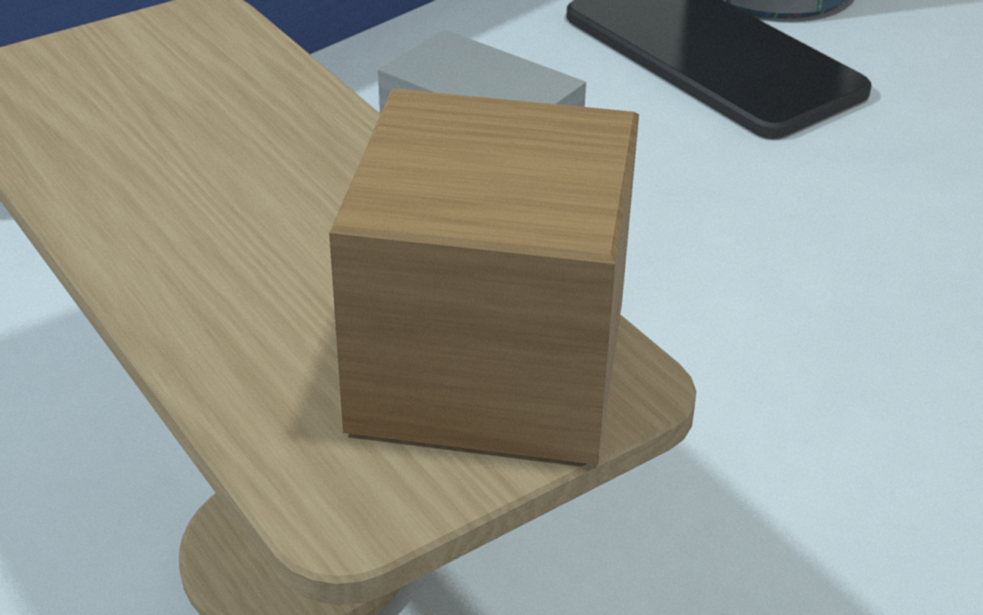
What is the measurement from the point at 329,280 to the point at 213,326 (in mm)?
29

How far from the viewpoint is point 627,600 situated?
41.8 cm

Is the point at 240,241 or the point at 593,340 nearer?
the point at 593,340

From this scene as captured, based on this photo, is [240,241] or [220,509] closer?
[240,241]

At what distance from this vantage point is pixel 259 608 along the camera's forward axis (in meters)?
0.40

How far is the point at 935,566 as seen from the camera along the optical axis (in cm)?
43.0

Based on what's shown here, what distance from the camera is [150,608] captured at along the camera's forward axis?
1.357 feet

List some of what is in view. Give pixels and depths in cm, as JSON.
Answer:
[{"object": "phone", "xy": [726, 61], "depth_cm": 65.6}]

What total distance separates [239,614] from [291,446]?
13.4 cm

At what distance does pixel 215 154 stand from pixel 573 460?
142 mm

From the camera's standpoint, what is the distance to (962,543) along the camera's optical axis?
0.44 m

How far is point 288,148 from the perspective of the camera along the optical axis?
37.2 cm

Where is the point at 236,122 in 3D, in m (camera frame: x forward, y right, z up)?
(0.381, -0.068, 0.049)

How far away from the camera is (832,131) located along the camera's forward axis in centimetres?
62.5

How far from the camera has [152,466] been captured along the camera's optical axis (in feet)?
1.50

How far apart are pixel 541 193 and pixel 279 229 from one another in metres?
0.10

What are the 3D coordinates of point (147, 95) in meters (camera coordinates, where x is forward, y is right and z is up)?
(0.392, -0.095, 0.058)
